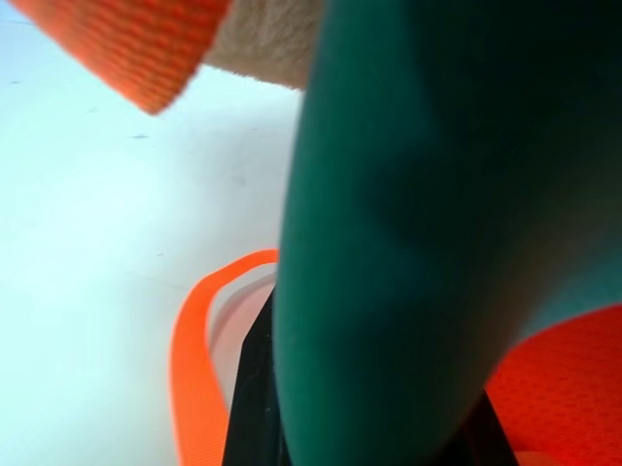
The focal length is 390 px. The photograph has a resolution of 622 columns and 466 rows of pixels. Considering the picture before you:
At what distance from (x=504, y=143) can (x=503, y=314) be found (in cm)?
3.7

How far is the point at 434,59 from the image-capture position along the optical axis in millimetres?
61

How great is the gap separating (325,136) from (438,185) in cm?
2.3

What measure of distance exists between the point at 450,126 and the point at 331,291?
3.6 cm

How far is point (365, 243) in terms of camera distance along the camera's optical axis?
69 millimetres

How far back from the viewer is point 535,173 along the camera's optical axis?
69 millimetres

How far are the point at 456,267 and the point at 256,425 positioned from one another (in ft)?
0.14

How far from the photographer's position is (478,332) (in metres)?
0.08

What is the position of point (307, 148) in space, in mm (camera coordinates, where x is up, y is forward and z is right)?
(17, 76, 0)

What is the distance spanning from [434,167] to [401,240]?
0.01 meters

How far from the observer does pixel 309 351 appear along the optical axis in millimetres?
65

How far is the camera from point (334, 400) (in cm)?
6.2

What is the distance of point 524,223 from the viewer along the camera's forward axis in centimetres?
7.4

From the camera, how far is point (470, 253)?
0.07 meters

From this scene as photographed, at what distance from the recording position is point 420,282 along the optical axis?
68mm

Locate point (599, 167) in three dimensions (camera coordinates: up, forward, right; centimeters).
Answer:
(1.2, 6.9, 5.4)

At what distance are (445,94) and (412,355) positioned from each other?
0.148 ft

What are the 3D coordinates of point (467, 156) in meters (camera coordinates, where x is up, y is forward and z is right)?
(0.014, 0.068, 0.029)
